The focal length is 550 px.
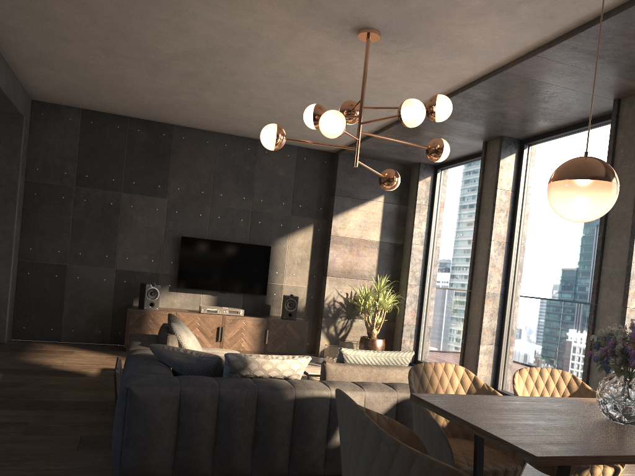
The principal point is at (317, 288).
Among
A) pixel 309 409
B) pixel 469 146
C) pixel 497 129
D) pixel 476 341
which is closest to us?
pixel 309 409

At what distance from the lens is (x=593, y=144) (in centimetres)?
536

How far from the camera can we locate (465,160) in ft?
24.3

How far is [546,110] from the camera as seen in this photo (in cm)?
526

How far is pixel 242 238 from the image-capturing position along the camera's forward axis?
7.84 metres

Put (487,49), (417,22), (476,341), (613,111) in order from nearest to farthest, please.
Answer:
(417,22), (487,49), (613,111), (476,341)

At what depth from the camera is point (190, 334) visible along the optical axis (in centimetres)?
416

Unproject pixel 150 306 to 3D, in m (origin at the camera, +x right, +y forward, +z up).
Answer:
(-2.14, 7.04, -0.24)

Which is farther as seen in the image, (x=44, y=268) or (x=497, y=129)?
(x=44, y=268)

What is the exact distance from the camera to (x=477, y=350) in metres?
6.42

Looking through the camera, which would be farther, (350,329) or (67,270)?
(350,329)

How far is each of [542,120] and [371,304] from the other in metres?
3.48

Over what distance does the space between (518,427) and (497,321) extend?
15.4ft

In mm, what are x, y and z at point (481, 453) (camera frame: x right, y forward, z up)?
(666, 2225, -674)

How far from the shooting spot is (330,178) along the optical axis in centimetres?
820

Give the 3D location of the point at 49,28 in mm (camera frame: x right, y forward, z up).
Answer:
(-2246, 4596, 2183)

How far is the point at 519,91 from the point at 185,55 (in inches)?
118

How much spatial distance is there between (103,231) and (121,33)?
3.26m

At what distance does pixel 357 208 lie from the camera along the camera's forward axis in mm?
8159

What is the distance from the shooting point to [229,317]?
7.31m

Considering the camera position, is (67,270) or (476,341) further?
(67,270)

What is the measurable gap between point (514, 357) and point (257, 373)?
13.1 ft

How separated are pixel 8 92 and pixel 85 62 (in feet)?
3.51
